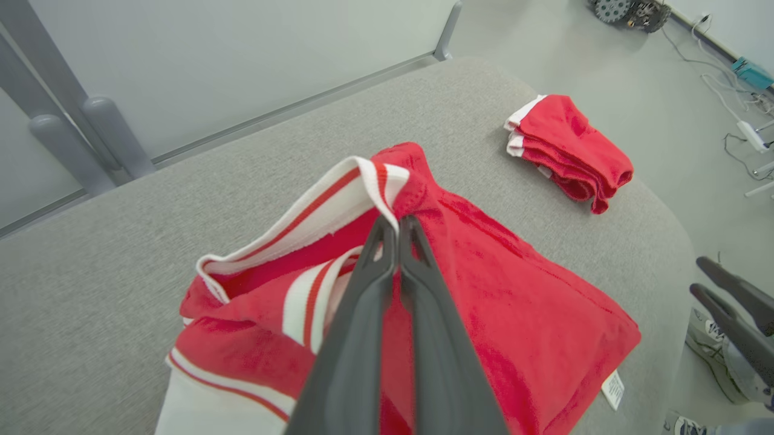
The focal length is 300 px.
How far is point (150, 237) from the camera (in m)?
0.225
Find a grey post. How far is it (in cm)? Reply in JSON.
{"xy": [442, 50], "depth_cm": 100.5}
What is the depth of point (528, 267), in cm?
27.9
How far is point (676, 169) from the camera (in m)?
1.377
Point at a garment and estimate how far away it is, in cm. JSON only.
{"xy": [554, 139], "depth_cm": 34.5}
